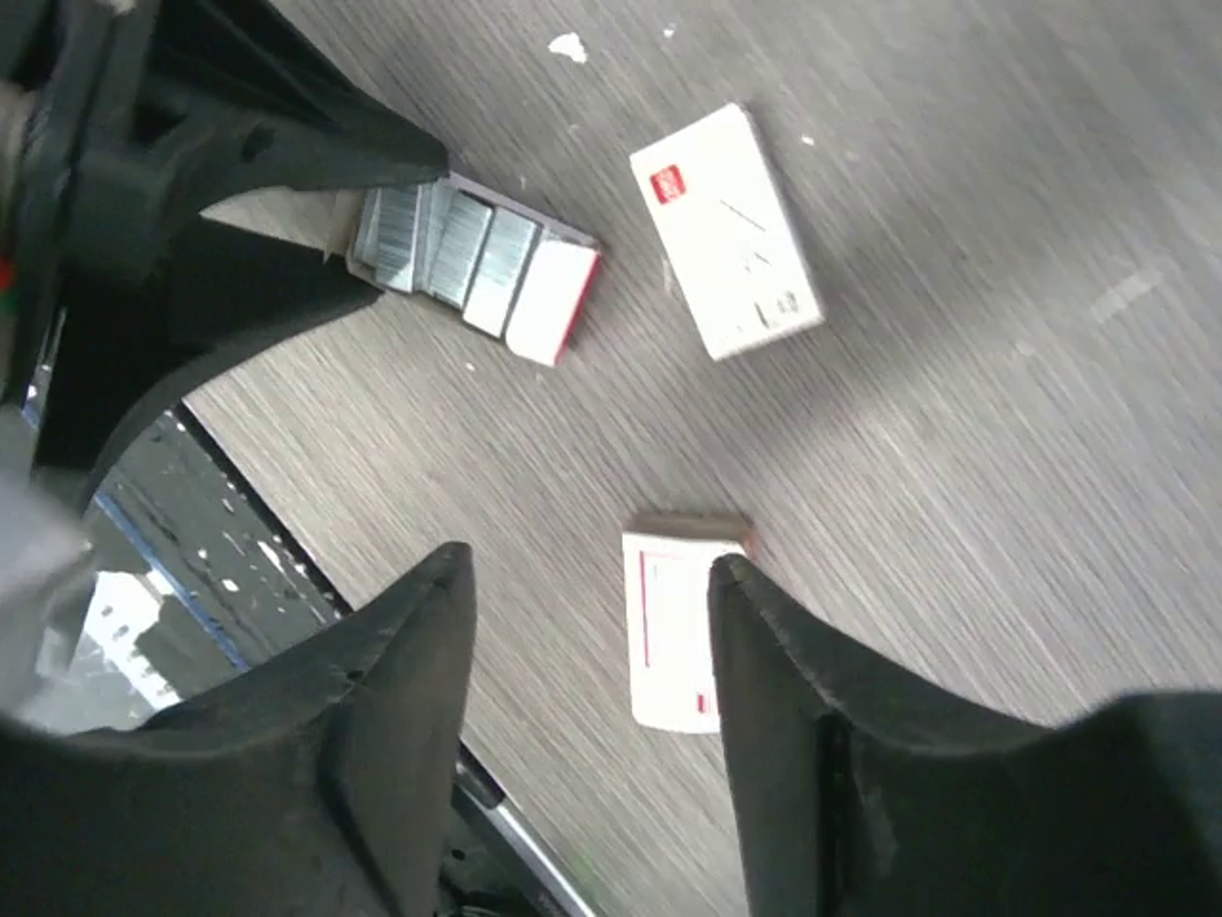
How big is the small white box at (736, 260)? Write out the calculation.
Real size ≈ 5.6 cm
Opposite edges: (685, 129), (768, 340)
Apparent size = √((768 − 685)² + (340 − 129)²) = 227 px
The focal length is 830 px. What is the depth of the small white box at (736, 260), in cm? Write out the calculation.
Distance from the camera = focal length × real size ÷ apparent size = 830 × 5.6 ÷ 227 = 20.5 cm
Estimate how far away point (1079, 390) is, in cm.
21.1
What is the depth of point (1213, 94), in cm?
18.1
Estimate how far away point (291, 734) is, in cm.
6.9
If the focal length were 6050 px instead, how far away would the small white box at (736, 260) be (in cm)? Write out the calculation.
Distance from the camera = focal length × real size ÷ apparent size = 6050 × 5.6 ÷ 227 = 149.3 cm
